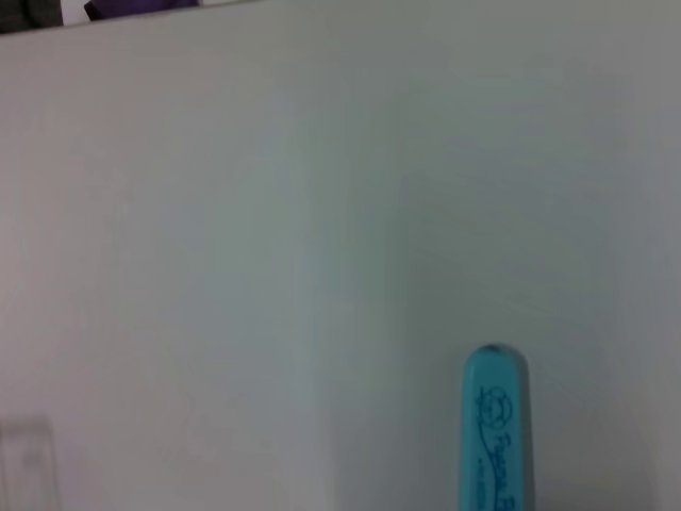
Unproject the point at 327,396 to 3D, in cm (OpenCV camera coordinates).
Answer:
(-0.2, 4.1, 18.9)

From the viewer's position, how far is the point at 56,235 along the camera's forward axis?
188mm

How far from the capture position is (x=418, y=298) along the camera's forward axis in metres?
0.188

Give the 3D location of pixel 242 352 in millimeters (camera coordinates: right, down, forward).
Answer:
(-27, 28, 189)

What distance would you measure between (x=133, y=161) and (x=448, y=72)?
93mm

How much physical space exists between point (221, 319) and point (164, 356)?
0.065 feet

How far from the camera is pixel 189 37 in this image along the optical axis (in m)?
0.185

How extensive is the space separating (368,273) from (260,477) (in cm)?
6.8

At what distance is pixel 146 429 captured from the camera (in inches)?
7.51

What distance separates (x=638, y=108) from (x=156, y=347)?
0.502 feet

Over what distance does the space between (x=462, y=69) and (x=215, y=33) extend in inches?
2.78

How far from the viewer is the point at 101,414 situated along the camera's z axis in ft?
0.626

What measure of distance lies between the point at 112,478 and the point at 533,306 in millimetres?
133

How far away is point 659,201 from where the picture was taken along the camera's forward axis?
7.27 inches

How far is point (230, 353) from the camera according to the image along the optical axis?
0.621ft

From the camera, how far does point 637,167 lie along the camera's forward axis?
0.184 m

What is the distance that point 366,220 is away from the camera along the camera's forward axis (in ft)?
0.612

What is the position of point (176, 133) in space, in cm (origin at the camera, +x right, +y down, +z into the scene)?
(-4.5, -3.6, 18.6)
